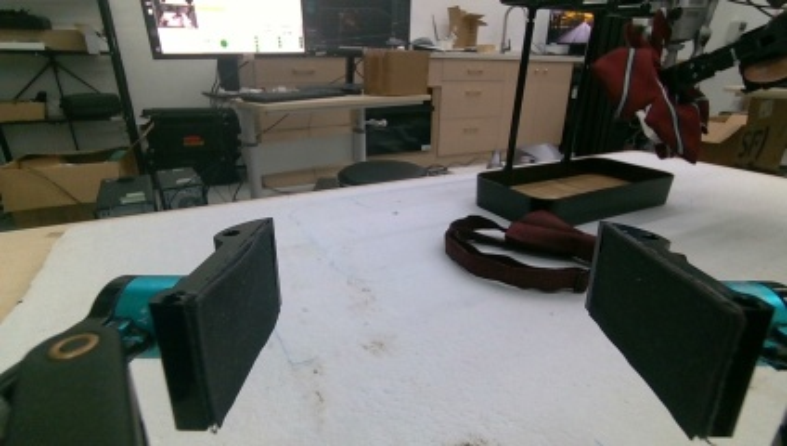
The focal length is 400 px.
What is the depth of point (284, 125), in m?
2.453
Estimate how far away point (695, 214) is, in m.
0.393
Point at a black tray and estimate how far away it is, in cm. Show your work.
Location: (641, 190)
Edges: (478, 204), (673, 179)
Size in pixels = √((673 − 478)² + (204 − 179)²) = 197 px
Real size ≈ 20.3 cm
Distance from the camera = focal length × real size / size in pixels = 400 × 20.3 / 197 = 41.2 cm
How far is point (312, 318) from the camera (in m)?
0.229
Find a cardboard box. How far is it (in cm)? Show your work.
Location: (394, 67)
Edges: (366, 73), (427, 73)
Size in pixels = 427 − 366 = 61 px
Real size ≈ 25.5 cm
Distance from the camera = focal length × real size / size in pixels = 400 × 25.5 / 61 = 167.2 cm
